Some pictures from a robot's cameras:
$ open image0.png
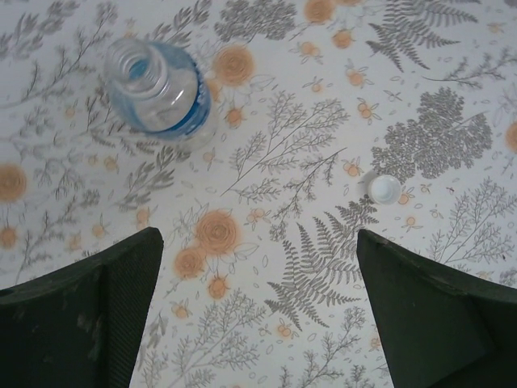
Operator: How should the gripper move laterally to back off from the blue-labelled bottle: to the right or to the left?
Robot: Right.
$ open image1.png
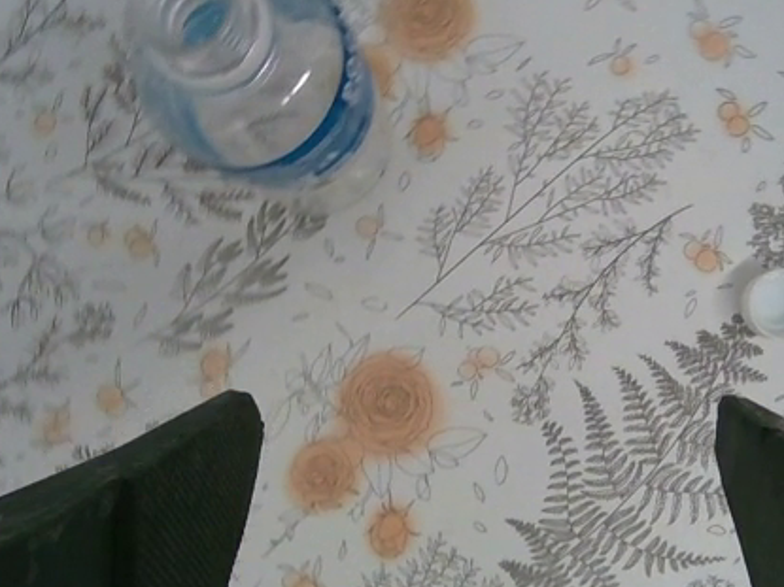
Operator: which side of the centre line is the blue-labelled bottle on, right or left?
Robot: Left.
